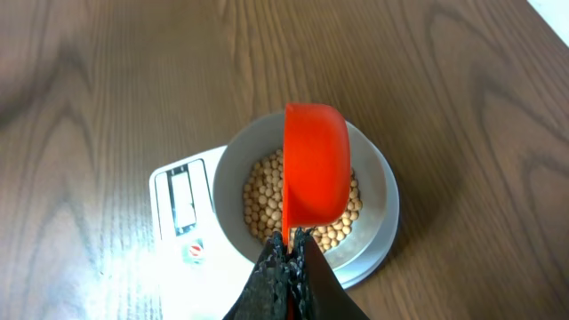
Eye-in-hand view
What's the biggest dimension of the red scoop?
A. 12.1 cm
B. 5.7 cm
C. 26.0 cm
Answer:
B
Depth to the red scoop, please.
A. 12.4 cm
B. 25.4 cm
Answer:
A
